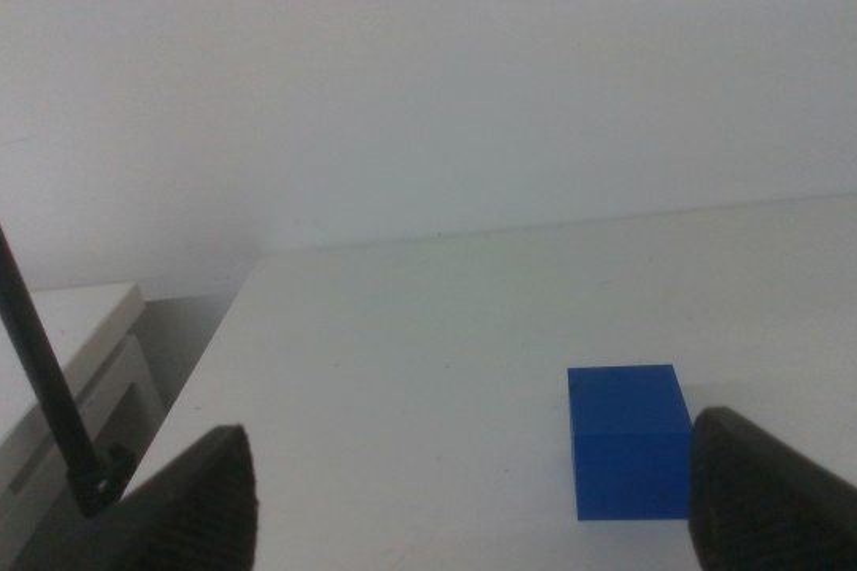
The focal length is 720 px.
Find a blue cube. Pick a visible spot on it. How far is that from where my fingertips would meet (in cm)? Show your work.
Where the fingertips would meet: pixel (485, 461), depth ≈ 11.9 cm
Blue cube: pixel (630, 441), depth ≈ 30.5 cm
Ahead = object depth - fingertip depth = 30.5 - 11.9 = 18.6 cm
Right of the fingertips ≈ 6.7 cm
Down from the fingertips ≈ 3.6 cm
Straight-line distance = sqrt(ahead^2 + right^2 + down^2) = sqrt(18.6^2 + 6.7^2 + 3.6^2) = 20.1 cm
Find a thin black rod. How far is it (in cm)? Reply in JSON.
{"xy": [19, 318], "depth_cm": 42.2}
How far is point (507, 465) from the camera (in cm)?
37.6
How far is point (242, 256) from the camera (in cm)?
66.8
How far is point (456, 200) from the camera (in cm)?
63.8
